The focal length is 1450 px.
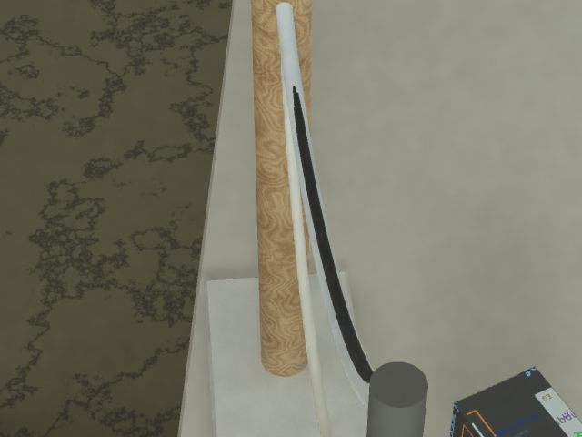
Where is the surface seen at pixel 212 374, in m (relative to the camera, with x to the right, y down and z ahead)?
(-0.043, 0.086, 0.798)

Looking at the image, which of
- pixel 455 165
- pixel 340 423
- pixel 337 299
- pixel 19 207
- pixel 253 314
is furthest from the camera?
pixel 19 207

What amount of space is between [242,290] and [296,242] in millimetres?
232

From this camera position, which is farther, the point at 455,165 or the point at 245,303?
the point at 455,165

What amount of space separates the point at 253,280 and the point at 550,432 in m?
0.32

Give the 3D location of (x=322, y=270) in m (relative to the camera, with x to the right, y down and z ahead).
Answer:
(0.010, 0.017, 0.476)

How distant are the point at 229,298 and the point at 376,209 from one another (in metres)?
0.13

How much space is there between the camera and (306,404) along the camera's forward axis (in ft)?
2.57

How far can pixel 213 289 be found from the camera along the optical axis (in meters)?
0.84

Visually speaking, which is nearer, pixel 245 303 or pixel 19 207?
pixel 245 303

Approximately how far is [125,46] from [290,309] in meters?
1.48

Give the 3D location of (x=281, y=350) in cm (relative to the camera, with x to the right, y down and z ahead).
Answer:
(-0.5, 7.1, 78.0)

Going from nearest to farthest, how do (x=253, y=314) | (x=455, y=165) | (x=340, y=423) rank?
(x=340, y=423) → (x=253, y=314) → (x=455, y=165)

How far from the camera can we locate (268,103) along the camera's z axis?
65.8cm

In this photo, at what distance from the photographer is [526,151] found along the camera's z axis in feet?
3.11

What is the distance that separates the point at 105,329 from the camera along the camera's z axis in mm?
1795

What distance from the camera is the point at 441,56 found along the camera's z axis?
3.338 ft

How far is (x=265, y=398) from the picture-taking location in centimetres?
78.6

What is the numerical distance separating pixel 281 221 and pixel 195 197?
1.26 m

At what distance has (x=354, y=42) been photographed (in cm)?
102.9

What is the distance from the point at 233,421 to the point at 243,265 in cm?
13.0

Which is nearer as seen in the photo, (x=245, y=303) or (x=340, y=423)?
(x=340, y=423)

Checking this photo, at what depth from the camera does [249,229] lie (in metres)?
0.90
